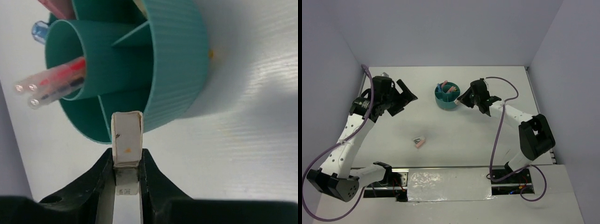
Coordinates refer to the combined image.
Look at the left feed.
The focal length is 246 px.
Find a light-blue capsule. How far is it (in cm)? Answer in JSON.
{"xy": [39, 32], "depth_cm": 23.2}
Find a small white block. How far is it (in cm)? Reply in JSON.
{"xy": [126, 138], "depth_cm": 12.6}
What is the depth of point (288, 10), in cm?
18.1
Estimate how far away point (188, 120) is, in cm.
26.5
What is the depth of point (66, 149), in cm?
47.9
